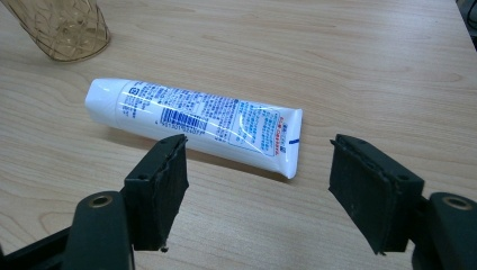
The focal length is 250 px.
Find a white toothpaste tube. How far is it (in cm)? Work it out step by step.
Pixel: (197, 118)
Endpoints: (86, 106), (300, 145)
Span in the image = √((300 - 86)² + (145 - 106)²) = 218 px
Physical span ≈ 15.5 cm
Distance from the camera = focal length × physical span / span in the image = 250 × 15.5 / 218 = 17.8 cm
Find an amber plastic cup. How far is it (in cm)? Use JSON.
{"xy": [61, 27], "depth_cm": 23.4}
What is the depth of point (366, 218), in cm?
7.9
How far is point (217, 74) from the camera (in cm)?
23.7
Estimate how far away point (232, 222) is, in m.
0.150
